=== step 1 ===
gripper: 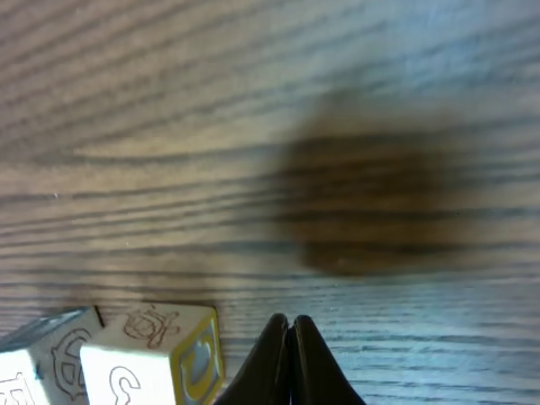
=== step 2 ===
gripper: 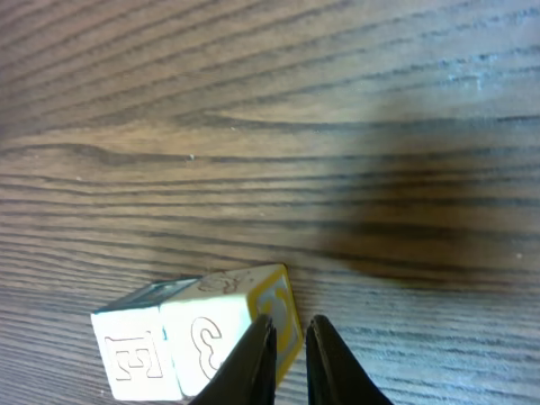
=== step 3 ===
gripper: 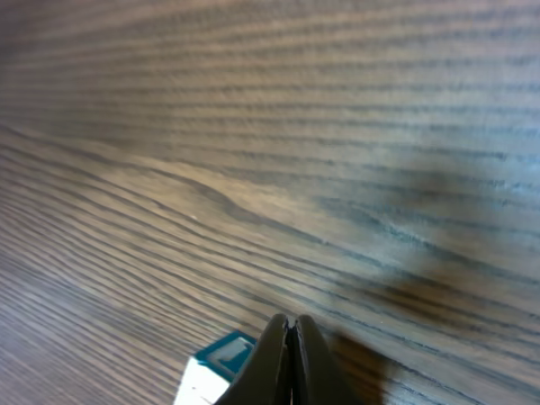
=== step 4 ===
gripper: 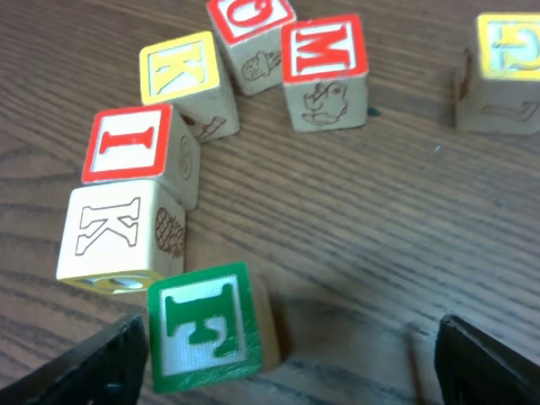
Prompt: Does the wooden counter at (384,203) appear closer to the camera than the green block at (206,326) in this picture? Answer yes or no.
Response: No.

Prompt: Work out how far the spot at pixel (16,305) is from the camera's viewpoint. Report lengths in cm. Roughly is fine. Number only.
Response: 14

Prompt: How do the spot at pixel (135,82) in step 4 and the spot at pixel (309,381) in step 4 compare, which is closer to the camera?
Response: spot at pixel (309,381) in step 4

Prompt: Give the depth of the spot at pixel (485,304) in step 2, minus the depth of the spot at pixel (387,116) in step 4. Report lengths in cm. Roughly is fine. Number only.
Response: -5

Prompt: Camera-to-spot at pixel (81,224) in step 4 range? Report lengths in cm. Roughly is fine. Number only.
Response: 12

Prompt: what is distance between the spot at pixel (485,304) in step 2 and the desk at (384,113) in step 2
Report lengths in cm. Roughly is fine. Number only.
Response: 6

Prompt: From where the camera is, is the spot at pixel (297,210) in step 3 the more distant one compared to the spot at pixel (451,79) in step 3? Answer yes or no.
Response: Yes.

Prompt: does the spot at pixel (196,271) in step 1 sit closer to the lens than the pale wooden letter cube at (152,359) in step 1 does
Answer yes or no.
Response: No.

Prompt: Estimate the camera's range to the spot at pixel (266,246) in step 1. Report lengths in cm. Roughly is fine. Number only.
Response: 12

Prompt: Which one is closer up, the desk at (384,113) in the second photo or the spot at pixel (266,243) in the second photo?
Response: desk at (384,113) in the second photo

